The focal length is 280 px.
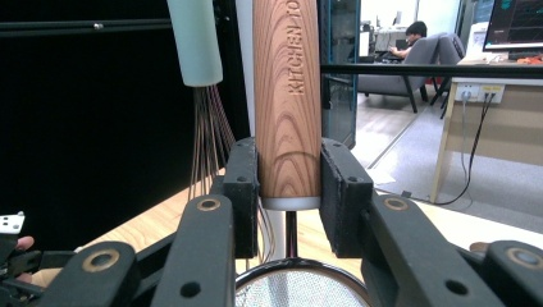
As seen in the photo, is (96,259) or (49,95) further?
(49,95)

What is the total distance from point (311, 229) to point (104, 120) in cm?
95.1

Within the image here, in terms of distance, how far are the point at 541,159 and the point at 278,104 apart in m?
1.653

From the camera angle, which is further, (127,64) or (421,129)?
(421,129)

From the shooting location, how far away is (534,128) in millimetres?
1200

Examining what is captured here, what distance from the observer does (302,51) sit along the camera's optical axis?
95mm

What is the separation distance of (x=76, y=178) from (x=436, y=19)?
4.815 meters

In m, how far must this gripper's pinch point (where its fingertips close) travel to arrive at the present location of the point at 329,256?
0.341

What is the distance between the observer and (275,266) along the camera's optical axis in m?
0.093

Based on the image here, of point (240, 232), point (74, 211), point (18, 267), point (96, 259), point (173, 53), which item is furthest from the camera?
point (173, 53)

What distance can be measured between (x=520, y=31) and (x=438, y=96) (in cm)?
200.6

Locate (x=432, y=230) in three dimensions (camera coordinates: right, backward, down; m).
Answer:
(0.037, -0.063, 0.018)

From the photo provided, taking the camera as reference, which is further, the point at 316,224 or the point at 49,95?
the point at 49,95

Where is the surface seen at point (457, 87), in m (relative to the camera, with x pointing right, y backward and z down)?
(0.873, -1.290, -0.307)

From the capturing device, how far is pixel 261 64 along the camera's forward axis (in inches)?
3.81

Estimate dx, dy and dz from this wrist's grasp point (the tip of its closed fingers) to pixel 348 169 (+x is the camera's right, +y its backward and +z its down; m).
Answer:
(0.014, 0.029, -0.002)

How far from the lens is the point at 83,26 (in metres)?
0.921

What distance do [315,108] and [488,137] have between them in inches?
62.21

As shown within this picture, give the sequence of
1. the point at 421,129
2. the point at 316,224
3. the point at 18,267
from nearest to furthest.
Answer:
the point at 18,267, the point at 316,224, the point at 421,129

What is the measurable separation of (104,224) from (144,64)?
0.680m

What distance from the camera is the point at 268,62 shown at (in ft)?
0.313

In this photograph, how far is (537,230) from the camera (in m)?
1.346

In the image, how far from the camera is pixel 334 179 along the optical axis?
0.267ft

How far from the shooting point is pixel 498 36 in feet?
4.479

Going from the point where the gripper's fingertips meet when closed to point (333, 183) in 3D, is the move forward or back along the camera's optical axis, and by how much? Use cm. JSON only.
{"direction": "back", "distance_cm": 3.0}

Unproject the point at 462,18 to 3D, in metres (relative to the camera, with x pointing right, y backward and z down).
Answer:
(2.697, -3.876, -1.895)

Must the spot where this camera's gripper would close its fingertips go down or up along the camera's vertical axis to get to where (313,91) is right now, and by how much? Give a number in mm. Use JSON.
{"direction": "up", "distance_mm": 28}
